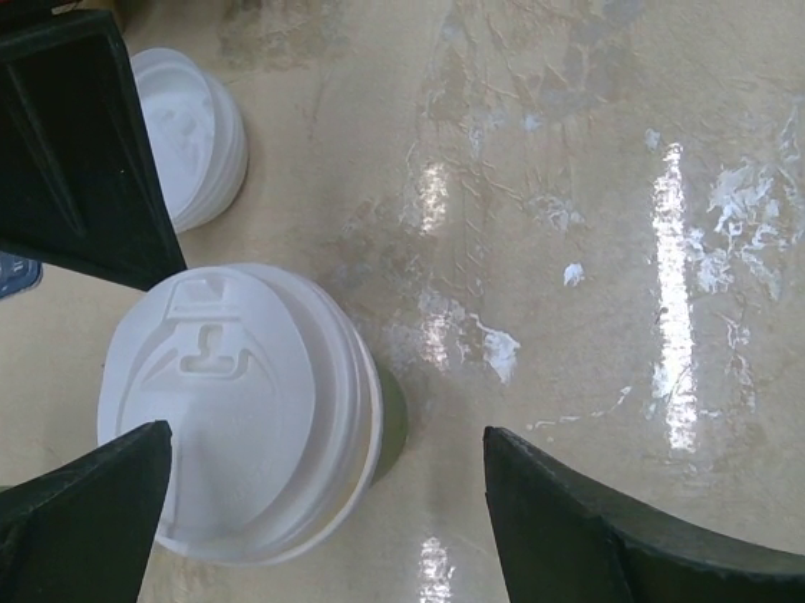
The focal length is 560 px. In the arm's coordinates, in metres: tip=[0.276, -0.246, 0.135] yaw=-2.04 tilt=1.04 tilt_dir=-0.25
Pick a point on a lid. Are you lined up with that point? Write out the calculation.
Lid: pixel (208, 358)
Where the gripper would land if it went straight down: (325, 441)
Gap right in the image ~ -0.033 m
Gap up in the image ~ 0.023 m
Image right, in the arm's axes = (cos(yaw), sin(yaw)) = (cos(-2.04), sin(-2.04)) = (-0.452, -0.892)
Image up, in the arm's axes = (-sin(yaw), cos(yaw)) = (0.892, -0.452)
Move = gap right * image right + gap up * image up = -0.033 * (-0.452, -0.892) + 0.023 * (0.892, -0.452) = (0.035, 0.019) m
New position = tip + move = (0.276, -0.246) + (0.035, 0.019) = (0.311, -0.227) m
Distance to move = sqrt(0.035**2 + 0.019**2) = 0.040 m
Lined up (within 0.02 m)? 0.040 >= 0.02, so no
